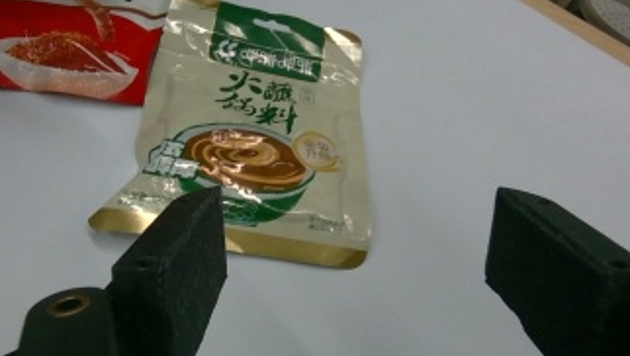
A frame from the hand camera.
Query: Compute the depth of the beige-and-green pouch near (243, 130) in camera coordinates. Measure in mm. Tell me briefly.
Result: Roughly 219 millimetres from the viewpoint.
Query: i need the depth for point (513, 184)
Measure in mm. Tell me briefly.
Result: 252 millimetres or so.
Query: How far is point (523, 169) away from the beige-and-green pouch near (243, 130) in mm? Tell me briefly.
Result: About 173 millimetres apart.
Query: Is point (611, 308) at a shallower depth than point (523, 169)? Write 1 for yes and 0 for no.
Result: 1
Query: How far is point (546, 220) from where the picture was taken in mm? Tell me briefly.
Result: Roughly 82 millimetres from the viewpoint.
